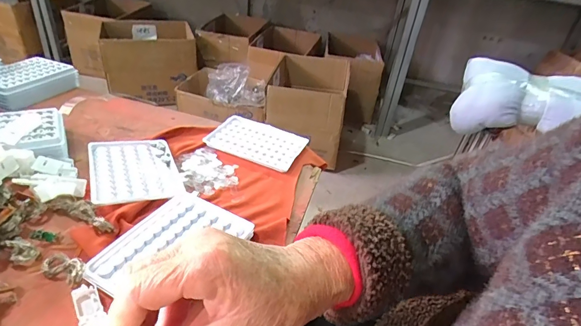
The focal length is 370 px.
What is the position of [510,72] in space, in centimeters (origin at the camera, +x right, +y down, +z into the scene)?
(66.7, -27.5, 111.7)

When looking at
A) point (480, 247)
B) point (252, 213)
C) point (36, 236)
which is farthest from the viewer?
point (252, 213)

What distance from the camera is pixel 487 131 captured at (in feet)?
3.565

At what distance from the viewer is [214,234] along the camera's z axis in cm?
22.1

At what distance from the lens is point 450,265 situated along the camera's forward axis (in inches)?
11.45

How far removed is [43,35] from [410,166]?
179.3 cm

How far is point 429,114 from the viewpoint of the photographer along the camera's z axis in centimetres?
213.8

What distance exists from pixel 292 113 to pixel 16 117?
34.91 inches

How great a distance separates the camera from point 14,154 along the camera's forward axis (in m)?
0.399

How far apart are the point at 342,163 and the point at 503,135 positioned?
1.875 feet

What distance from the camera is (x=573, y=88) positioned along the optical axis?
1090 mm

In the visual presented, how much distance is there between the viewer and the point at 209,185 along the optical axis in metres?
0.446

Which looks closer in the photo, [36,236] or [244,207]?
[36,236]

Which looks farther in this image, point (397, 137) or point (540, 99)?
point (397, 137)

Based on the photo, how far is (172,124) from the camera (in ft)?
1.821

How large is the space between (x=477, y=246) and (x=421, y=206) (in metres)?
0.050

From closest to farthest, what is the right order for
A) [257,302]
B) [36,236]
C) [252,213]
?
[257,302] < [36,236] < [252,213]

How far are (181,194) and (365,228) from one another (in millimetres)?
228

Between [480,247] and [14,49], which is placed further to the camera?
[14,49]

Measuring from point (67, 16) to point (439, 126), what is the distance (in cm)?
199.7

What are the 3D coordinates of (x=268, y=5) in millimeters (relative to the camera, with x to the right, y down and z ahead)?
(-108, -761, 1783)

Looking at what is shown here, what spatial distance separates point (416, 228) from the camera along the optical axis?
288 millimetres

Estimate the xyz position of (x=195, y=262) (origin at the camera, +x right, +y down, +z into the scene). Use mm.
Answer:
(-51, 54, 198)
